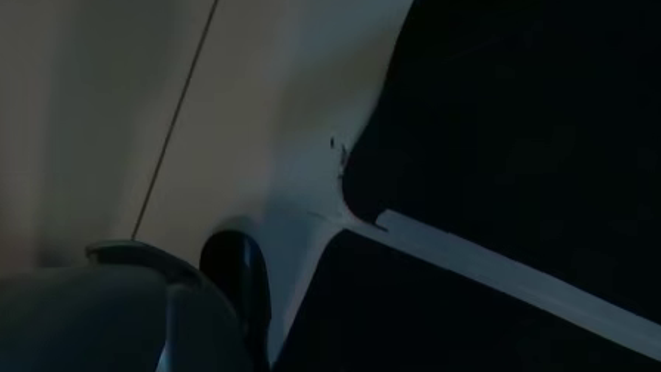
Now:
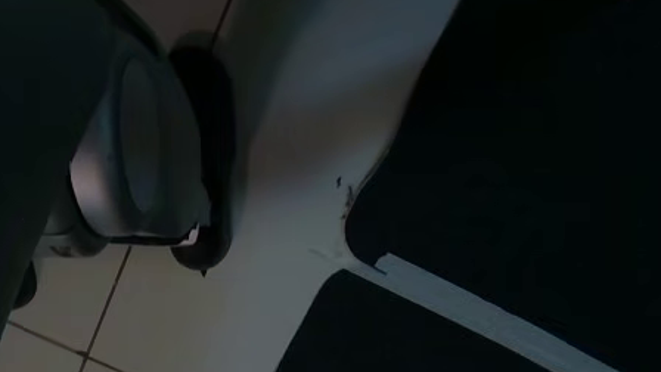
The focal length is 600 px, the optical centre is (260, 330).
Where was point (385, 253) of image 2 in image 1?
[384, 209]
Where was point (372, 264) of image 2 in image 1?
[372, 222]
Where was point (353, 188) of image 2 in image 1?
[346, 146]
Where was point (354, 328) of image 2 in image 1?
[360, 287]
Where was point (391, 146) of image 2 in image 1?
[379, 105]
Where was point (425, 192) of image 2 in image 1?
[416, 145]
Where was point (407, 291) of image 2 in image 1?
[409, 245]
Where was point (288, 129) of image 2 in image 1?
[280, 97]
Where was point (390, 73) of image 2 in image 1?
[371, 37]
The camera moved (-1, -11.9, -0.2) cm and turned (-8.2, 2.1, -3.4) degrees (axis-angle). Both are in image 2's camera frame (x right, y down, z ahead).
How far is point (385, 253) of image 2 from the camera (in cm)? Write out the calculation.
Match in image 1: (384, 209)
Lens distortion: small
With the camera's turn undone = (384, 209) rotated by (8.2, -2.1, 3.4) degrees = (375, 125)
Shift in y = 125 - 253 = -128 px
Pixels from centre = 125 - 330 = -205 px
Depth = (focal length * move down - pixels from centre * move ahead) / shift = (600 * (-11.9) - (-205) * (-0.2)) / (-128) = (-7140 - 41) / (-128) = -7181 / (-128) = 56.1 cm
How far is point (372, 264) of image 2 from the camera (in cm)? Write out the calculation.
Match in image 1: (372, 222)
Lens distortion: small
With the camera's turn undone = (372, 222) rotated by (8.2, -2.1, 3.4) degrees = (362, 138)
Shift in y = 138 - 264 = -126 px
Pixels from centre = 138 - 330 = -192 px
Depth = (focal length * move down - pixels from centre * move ahead) / shift = (600 * (-11.9) - (-192) * (-0.2)) / (-126) = (-7140 - 38.4) / (-126) = -7178.4 / (-126) = 57.0 cm
